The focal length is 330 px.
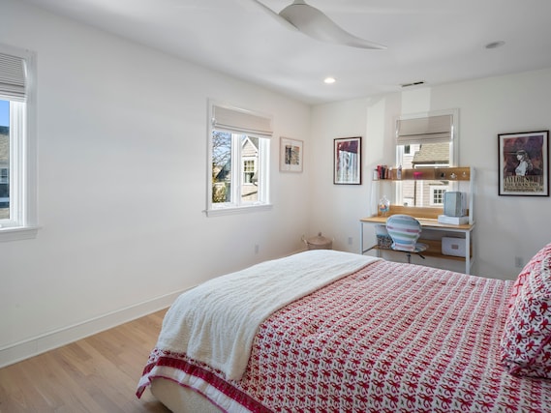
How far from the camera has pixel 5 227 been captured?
2.31 m

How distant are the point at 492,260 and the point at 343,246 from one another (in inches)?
75.2

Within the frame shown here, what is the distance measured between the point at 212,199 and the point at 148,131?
3.59ft

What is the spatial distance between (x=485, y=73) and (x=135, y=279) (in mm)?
4241

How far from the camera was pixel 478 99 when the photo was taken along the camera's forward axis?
12.4 feet

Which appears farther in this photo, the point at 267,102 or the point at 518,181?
the point at 267,102

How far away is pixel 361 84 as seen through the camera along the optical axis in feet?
13.2

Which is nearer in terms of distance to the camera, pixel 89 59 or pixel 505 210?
pixel 89 59

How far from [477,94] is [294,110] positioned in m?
2.36

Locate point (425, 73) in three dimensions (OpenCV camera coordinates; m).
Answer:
(1.69, -1.50, 3.61)

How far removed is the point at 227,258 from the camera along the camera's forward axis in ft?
12.8

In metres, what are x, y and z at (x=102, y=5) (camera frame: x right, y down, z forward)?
(-1.20, -1.40, 2.30)

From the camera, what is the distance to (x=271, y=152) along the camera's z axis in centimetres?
444

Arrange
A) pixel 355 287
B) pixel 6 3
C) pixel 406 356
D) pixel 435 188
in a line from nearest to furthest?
1. pixel 406 356
2. pixel 355 287
3. pixel 6 3
4. pixel 435 188

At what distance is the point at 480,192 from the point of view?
12.5 feet

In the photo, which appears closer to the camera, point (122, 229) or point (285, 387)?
point (285, 387)

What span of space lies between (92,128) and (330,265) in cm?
216

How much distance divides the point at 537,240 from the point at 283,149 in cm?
323

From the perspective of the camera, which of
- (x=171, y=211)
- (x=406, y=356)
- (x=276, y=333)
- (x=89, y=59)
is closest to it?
(x=406, y=356)

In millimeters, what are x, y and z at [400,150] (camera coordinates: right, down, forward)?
(1710, -767, 4384)

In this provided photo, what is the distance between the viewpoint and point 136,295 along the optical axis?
302 centimetres

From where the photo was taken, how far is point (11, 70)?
2.23 metres

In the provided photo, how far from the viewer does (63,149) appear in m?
2.50
